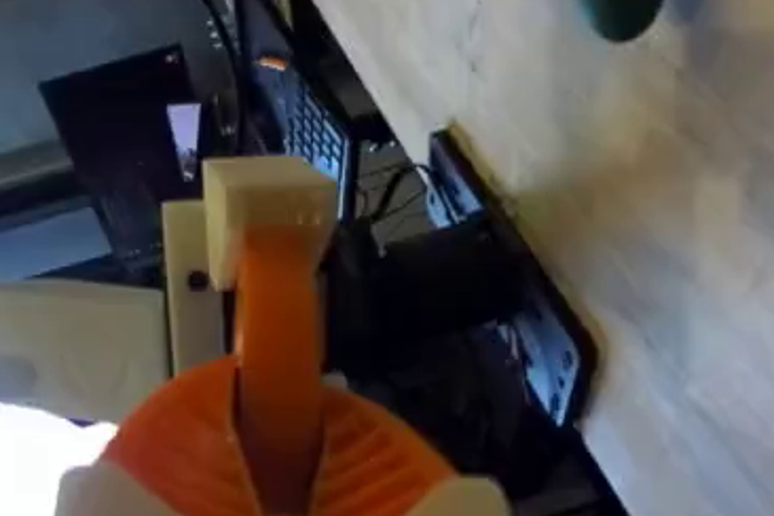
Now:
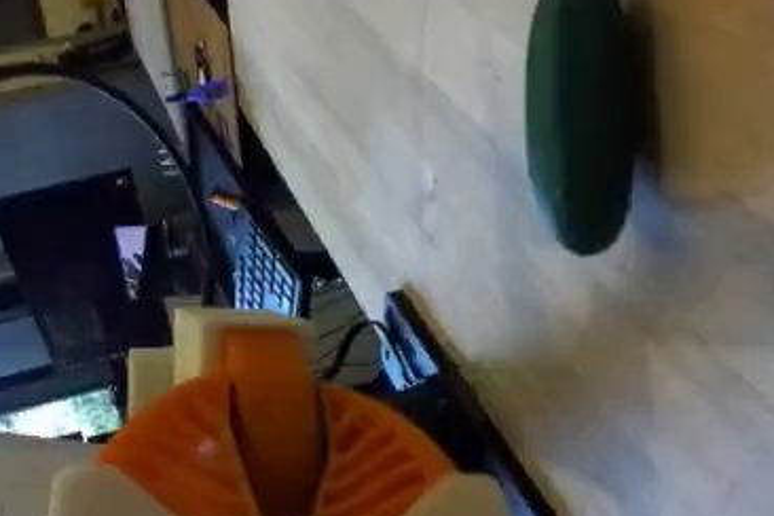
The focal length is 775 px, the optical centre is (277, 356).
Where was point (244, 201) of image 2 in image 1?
[291, 60]
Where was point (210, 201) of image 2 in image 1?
[258, 63]
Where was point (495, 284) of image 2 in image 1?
[537, 103]
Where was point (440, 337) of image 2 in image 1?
[484, 173]
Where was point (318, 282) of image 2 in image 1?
[369, 146]
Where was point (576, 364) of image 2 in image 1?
[614, 175]
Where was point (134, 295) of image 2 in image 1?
[189, 175]
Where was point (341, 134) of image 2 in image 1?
out of view
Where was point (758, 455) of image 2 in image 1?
out of view
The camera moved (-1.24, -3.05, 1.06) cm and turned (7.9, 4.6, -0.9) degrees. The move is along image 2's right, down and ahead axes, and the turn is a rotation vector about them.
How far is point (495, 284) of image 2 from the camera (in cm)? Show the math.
Same point in image 1: (537, 103)
Lens distortion: small
Corrected for the turn = (537, 103) rotated by (-7.9, -4.6, 0.9) degrees = (465, 225)
Disparity in y = 225 - 284 = -59 px
Pixels from centre = 225 - 356 = -131 px
Depth = (focal length * move down - pixels from centre * move ahead) / disparity = (775 * (-3.05) - (-131) * 1.06) / (-59) = (-2363.75 - (-138.86)) / (-59) = -2224.89 / (-59) = 37.7 cm
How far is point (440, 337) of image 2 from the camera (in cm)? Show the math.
Same point in image 1: (484, 173)
Lens distortion: small
Corrected for the turn = (484, 173) rotated by (-7.9, -4.6, 0.9) degrees = (417, 288)
Disparity in y = 288 - 337 = -49 px
Pixels from centre = 288 - 356 = -68 px
Depth = (focal length * move down - pixels from centre * move ahead) / disparity = (775 * (-3.05) - (-68) * 1.06) / (-49) = (-2363.75 - (-72.08)) / (-49) = -2291.67 / (-49) = 46.8 cm
